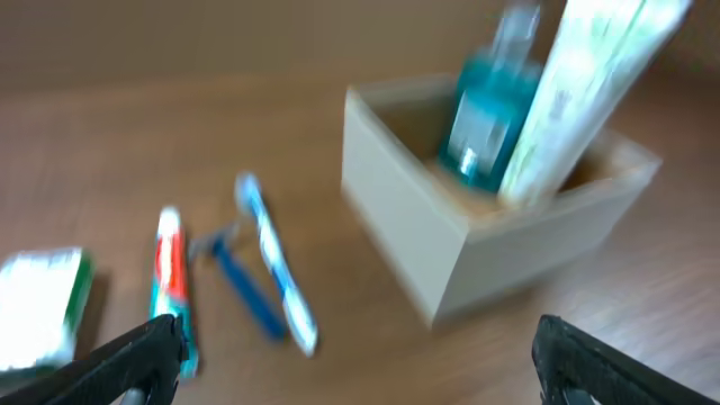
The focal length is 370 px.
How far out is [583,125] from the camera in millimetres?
280

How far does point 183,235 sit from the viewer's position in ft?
1.09

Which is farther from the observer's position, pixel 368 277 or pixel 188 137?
pixel 188 137

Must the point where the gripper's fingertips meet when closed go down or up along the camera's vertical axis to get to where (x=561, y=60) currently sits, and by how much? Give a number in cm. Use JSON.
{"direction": "up", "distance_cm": 14.2}

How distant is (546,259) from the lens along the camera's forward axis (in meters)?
0.30

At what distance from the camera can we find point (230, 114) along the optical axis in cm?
49.2

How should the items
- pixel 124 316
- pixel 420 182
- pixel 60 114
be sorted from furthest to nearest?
1. pixel 60 114
2. pixel 124 316
3. pixel 420 182

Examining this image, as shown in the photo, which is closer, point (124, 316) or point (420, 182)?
point (420, 182)

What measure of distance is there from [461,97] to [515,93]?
0.05 m

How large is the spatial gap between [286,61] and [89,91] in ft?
0.94

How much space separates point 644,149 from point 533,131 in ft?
1.04

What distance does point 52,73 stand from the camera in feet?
1.60

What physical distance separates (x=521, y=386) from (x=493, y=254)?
9.6 centimetres

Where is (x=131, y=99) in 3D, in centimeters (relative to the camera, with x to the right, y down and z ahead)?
(-32.0, -14.4, 50.2)

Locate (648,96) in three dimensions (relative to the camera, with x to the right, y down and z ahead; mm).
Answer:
(511, -191, 644)

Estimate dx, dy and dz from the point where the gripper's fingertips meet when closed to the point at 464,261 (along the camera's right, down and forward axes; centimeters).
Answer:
(6.6, 0.3, 13.7)

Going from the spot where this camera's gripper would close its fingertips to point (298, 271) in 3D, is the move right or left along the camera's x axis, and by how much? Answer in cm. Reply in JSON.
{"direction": "left", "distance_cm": 5.2}

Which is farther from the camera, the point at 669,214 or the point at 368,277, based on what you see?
the point at 669,214

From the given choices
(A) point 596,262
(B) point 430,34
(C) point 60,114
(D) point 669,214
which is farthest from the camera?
(B) point 430,34

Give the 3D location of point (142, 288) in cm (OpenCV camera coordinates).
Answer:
(-17.4, 6.8, 28.8)

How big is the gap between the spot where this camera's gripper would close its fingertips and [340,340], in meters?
0.18

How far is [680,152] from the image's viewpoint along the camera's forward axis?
50.6cm

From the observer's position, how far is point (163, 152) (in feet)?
1.38

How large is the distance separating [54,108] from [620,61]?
0.62m

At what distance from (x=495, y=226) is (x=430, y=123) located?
0.664ft

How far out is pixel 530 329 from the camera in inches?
11.26

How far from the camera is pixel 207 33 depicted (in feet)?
1.74
